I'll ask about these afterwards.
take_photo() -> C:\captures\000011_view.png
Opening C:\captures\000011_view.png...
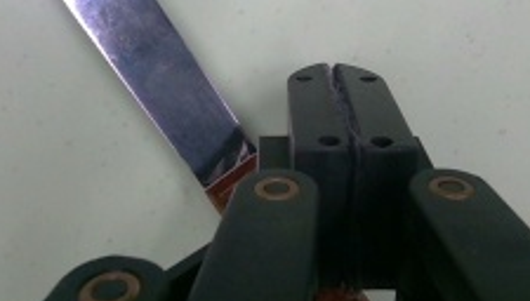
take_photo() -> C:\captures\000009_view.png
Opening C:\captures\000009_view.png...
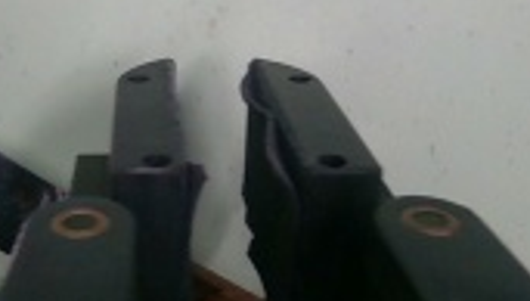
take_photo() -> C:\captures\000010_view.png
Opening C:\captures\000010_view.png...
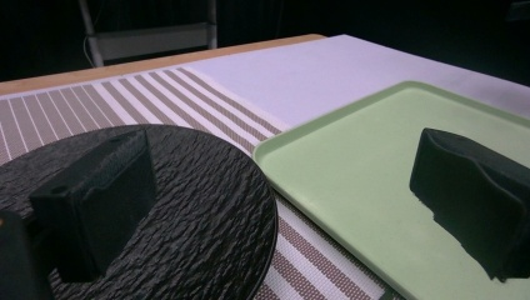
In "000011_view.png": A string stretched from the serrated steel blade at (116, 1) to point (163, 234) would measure 48 millimeters.
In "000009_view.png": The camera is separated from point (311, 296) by 84 millimeters.
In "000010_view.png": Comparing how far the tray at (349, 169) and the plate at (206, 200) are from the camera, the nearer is the plate.
